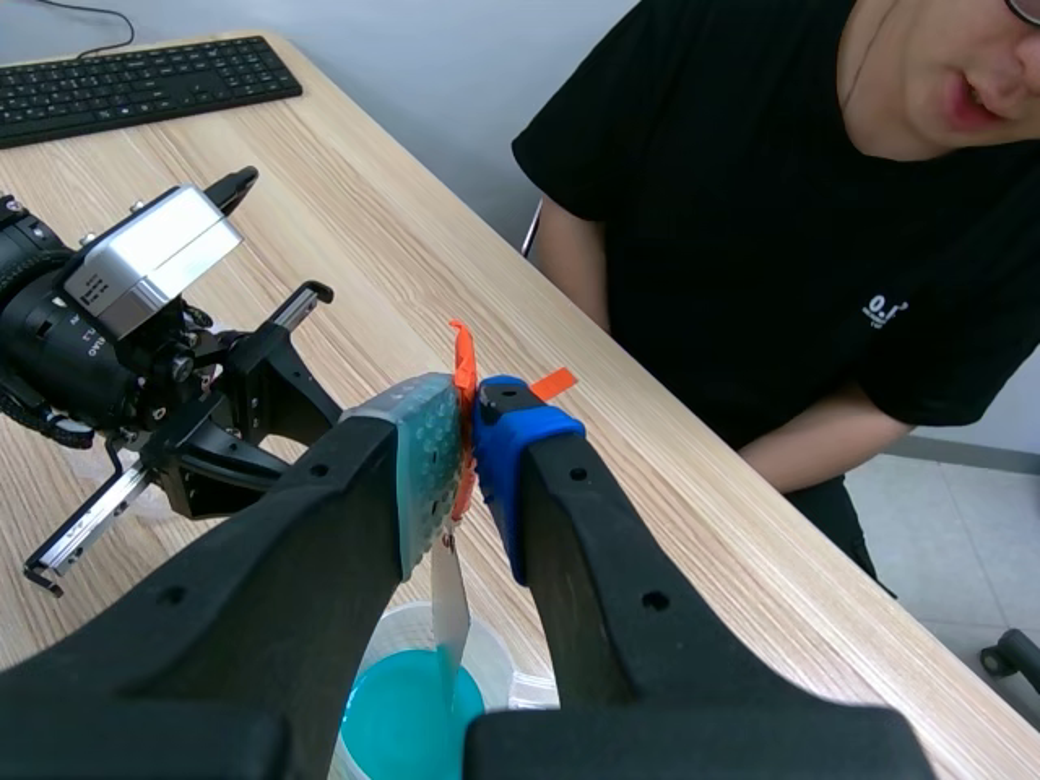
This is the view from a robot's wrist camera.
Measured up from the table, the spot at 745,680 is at 36.9 cm.
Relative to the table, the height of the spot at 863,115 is 23.5 cm.
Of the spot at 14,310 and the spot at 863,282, the spot at 863,282 is lower.
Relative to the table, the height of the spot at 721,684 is 36.9 cm.
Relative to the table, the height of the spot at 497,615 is 0.0 cm.
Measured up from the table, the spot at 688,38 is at 22.3 cm.
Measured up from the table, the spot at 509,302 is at 0.0 cm.
